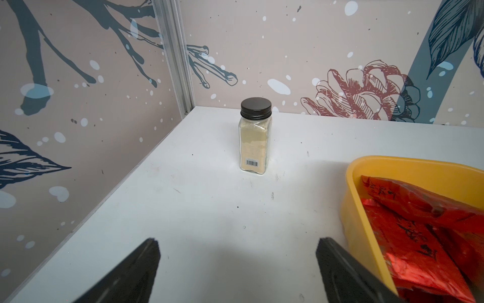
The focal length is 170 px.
Give me the position of the spice jar, taking the gripper's closed fingertip point as the reference, in inches along the camera axes (x right, y down, z forward).
(0.9, -3.3, 4.9)

